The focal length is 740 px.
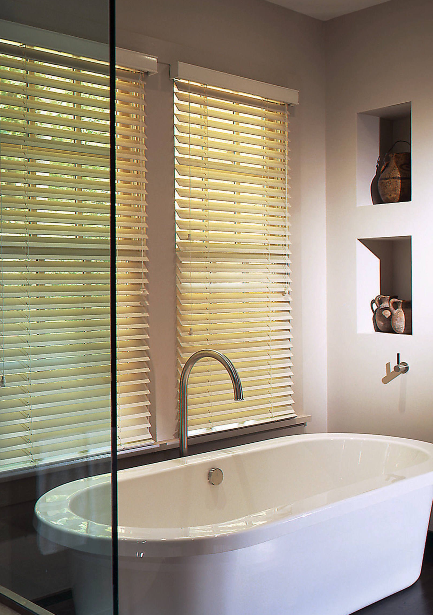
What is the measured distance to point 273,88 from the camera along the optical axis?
3892 millimetres

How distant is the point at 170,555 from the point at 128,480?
0.72 meters

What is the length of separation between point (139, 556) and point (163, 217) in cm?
173

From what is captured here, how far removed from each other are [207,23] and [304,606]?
2.70m

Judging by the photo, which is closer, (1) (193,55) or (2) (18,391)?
(2) (18,391)

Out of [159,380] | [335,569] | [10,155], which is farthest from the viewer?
[159,380]

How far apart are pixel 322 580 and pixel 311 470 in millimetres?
873

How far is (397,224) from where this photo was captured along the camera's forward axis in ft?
12.7

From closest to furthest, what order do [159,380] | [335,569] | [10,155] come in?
[10,155] < [335,569] < [159,380]

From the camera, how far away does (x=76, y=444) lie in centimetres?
155

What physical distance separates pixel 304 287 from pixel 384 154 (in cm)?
85

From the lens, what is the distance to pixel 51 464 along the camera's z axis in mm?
1539

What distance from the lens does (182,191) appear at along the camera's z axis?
3.55 metres

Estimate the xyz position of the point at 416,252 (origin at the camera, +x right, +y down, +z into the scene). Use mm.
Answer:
(1029, -281, 3780)

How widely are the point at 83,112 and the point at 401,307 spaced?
108 inches

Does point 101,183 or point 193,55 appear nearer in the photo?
point 101,183

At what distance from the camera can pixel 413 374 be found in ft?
12.5

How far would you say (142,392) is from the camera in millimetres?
3362

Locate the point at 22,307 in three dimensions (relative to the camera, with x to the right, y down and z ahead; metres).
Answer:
(-0.38, 0.00, 1.48)

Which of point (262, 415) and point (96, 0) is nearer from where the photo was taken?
point (96, 0)

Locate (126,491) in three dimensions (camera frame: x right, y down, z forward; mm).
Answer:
(-349, 713, 2870)

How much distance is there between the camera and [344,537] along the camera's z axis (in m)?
2.66

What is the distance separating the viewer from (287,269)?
402cm
